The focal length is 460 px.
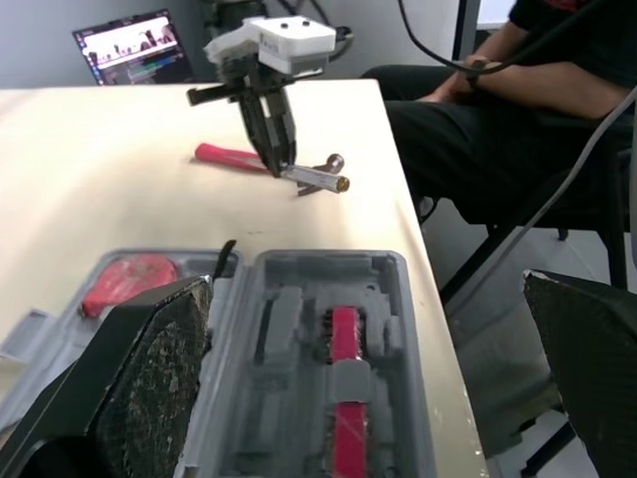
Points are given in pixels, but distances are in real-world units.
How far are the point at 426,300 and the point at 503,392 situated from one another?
5.77 inches

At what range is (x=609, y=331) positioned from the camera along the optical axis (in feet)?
0.24

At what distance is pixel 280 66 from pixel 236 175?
9.18 inches

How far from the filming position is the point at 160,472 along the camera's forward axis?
0.237 feet

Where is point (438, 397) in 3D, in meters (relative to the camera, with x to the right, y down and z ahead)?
(0.071, 0.094, 0.271)

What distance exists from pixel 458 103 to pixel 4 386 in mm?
841

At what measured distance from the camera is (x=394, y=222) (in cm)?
42.0

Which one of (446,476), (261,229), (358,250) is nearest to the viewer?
(446,476)

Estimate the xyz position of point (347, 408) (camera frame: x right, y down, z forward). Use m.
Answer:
(0.016, 0.092, 0.251)

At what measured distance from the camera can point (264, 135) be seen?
1.204 ft

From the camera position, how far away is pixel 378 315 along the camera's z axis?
0.31 meters

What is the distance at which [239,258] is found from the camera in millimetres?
354

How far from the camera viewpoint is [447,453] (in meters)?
0.24

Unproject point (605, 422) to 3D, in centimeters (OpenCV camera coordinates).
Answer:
(4.7, 3.0, 7.3)

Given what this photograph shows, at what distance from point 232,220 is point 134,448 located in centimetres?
37.9

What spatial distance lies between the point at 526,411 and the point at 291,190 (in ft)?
1.00

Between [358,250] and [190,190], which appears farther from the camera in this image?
[190,190]

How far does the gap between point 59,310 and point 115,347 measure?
31.8 centimetres

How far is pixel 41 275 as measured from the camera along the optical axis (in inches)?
14.89

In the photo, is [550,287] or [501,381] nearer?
[550,287]

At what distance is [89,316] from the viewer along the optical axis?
319mm

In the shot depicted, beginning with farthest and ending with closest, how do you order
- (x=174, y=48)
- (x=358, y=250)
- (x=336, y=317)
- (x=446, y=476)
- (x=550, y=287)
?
1. (x=174, y=48)
2. (x=358, y=250)
3. (x=336, y=317)
4. (x=446, y=476)
5. (x=550, y=287)

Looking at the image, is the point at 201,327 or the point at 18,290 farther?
the point at 18,290
